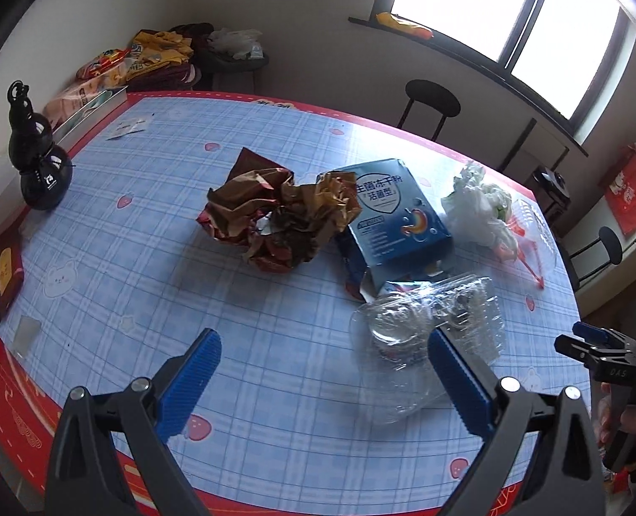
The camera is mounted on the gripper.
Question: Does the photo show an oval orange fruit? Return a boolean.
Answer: false

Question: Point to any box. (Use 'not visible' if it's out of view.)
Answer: (393, 215)

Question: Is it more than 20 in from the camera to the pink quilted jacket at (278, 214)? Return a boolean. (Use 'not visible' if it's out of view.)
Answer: not visible

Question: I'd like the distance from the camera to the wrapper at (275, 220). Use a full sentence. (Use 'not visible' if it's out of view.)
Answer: The wrapper at (275, 220) is at a depth of 9.3 in.

